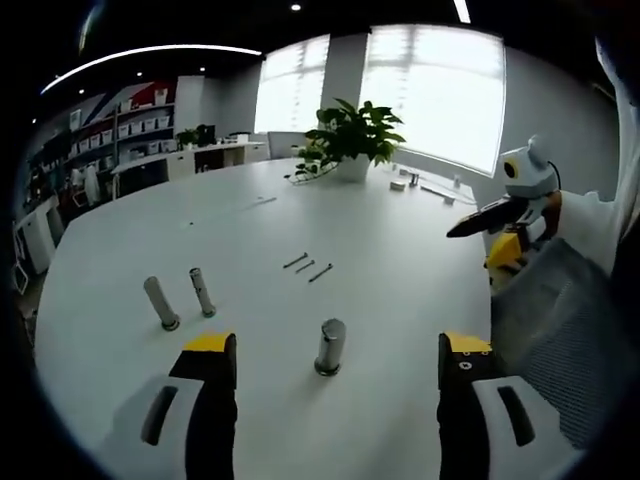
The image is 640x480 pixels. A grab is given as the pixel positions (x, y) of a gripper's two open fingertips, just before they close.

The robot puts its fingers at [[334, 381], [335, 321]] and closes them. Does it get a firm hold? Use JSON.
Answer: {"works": true}

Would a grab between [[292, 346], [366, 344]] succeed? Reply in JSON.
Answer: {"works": true}

